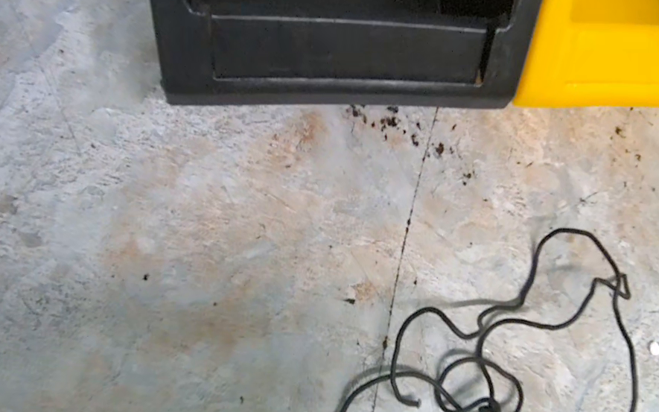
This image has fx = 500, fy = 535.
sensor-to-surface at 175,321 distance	17.1 cm
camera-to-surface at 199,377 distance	16.7 cm
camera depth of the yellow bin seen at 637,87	18.3 cm
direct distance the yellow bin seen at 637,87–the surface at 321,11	12.1 cm
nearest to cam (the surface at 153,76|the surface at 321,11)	The surface at 321,11
